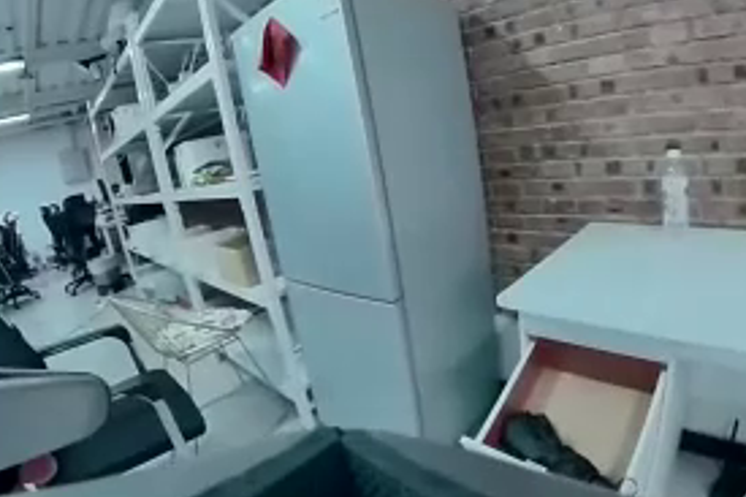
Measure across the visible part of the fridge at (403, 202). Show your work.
Real size: about 68.6 cm
Edges: (271, 228), (482, 188)
Apparent size = sqrt((482 - 271)^2 + (228 - 188)^2) = 215 px
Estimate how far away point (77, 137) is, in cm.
488.4
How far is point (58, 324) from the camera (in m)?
3.409
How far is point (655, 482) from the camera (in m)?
0.707
